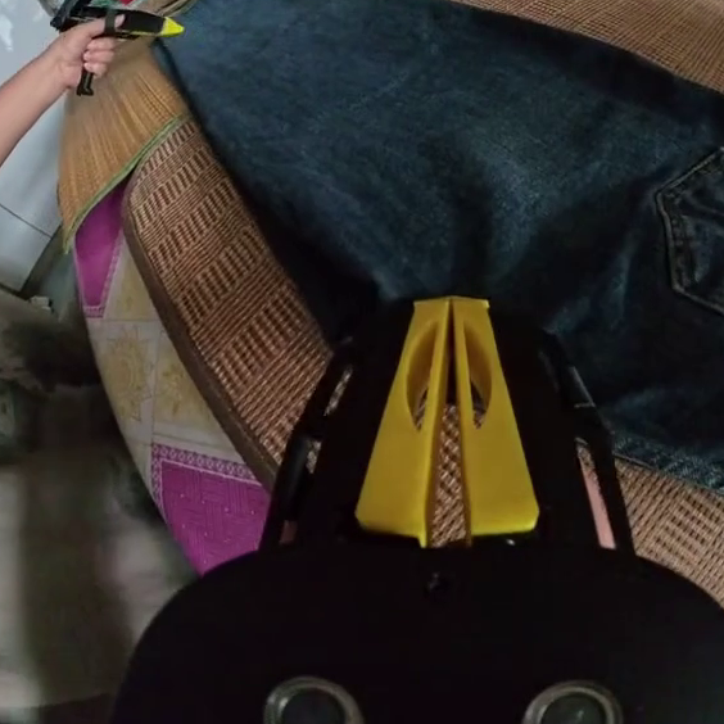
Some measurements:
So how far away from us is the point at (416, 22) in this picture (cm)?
36.4 centimetres

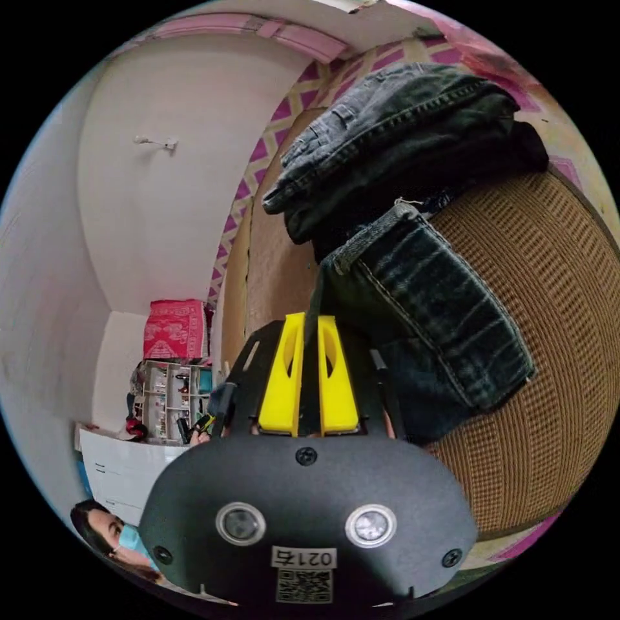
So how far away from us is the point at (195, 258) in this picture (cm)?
277.1 centimetres

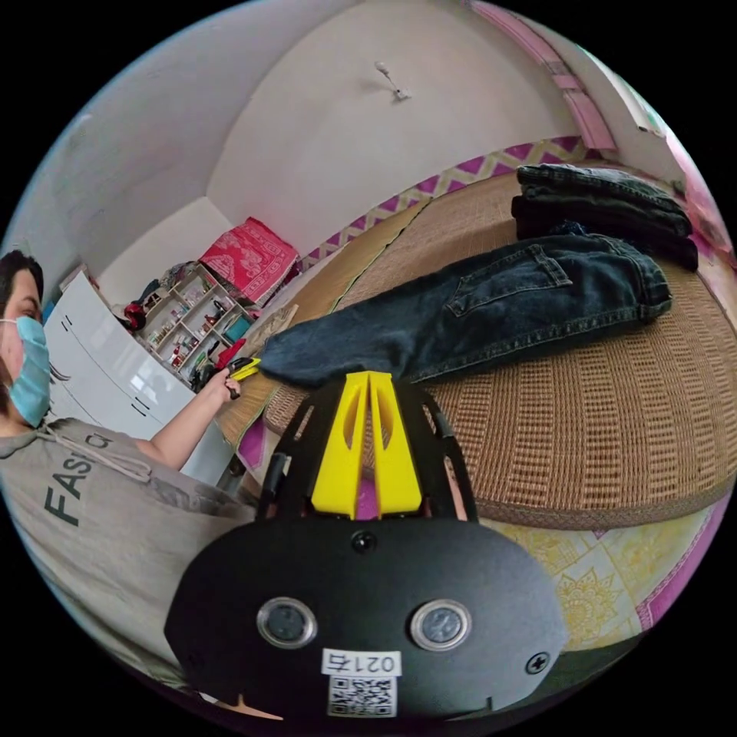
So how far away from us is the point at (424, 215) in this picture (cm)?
155.6 centimetres

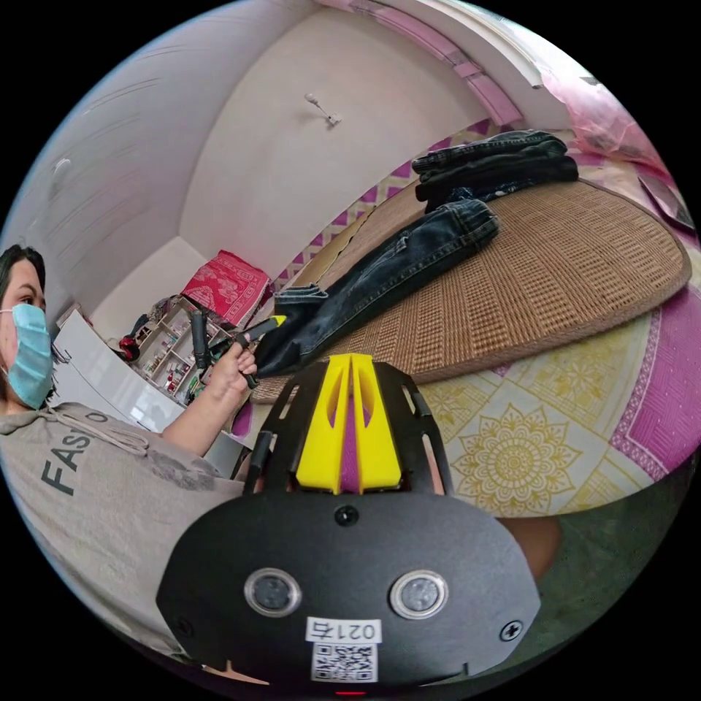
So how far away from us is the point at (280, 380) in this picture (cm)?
76.3 centimetres

